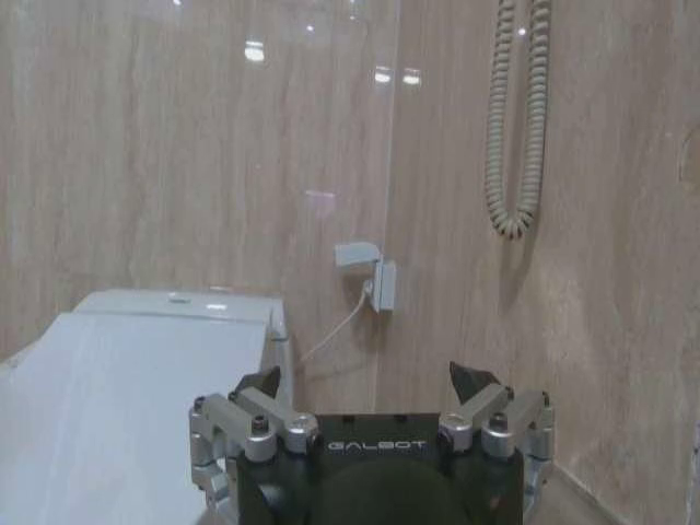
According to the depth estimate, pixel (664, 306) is 9.3 inches from the camera.
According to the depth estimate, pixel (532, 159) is 14.6 inches from the camera.
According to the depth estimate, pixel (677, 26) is 9.2 inches from the camera.
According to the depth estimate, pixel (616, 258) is 10.8 inches from the camera.
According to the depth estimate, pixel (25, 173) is 36.2 inches from the camera.
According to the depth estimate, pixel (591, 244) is 11.8 inches from the camera.
